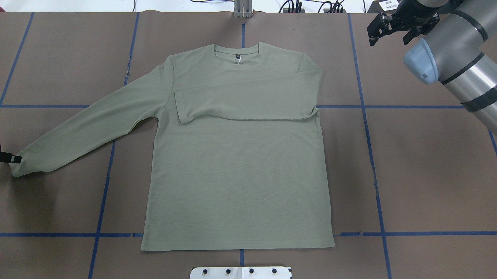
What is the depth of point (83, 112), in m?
0.879
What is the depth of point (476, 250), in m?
0.755
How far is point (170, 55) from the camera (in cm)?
95.6
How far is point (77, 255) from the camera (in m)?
0.732
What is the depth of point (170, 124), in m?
0.864
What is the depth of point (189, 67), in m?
0.945
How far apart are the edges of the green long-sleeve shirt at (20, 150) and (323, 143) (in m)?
0.930
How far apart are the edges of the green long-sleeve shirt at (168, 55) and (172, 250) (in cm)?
63.3
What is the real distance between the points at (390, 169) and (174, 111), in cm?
69.9
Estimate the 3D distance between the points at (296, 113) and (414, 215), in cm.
45.5
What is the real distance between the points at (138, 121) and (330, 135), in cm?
61.2
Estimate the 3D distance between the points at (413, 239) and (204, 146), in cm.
65.9
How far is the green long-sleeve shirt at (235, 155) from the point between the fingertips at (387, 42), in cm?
52.5
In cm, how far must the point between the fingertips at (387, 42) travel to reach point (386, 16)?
11.3
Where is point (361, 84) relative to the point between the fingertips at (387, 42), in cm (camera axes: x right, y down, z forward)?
1.8, 6.9, 21.1
